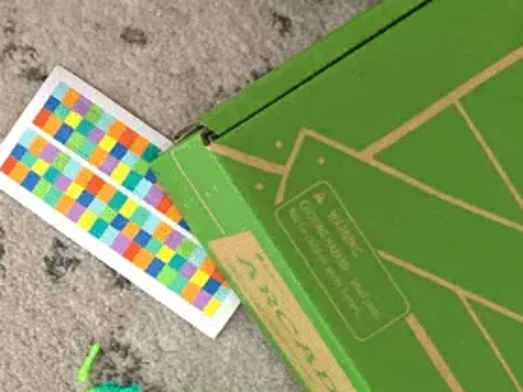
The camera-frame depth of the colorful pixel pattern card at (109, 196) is 790 mm.
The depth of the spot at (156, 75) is 796 mm.
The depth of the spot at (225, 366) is 797 mm.
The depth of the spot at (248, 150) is 658 mm.
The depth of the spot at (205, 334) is 796 mm.
